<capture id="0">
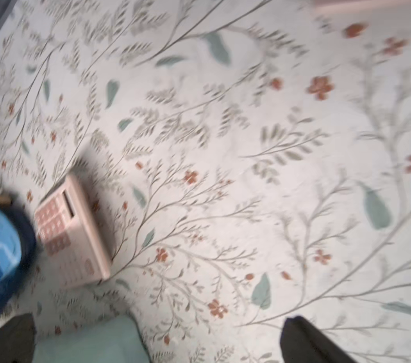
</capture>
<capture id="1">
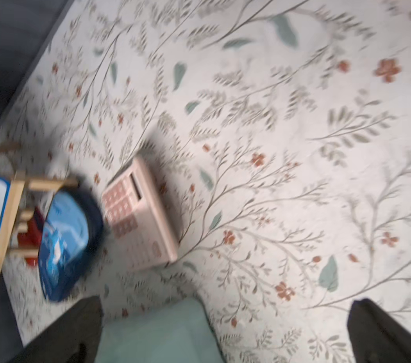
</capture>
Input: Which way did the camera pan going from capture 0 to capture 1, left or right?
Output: left
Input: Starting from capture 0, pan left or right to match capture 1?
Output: left
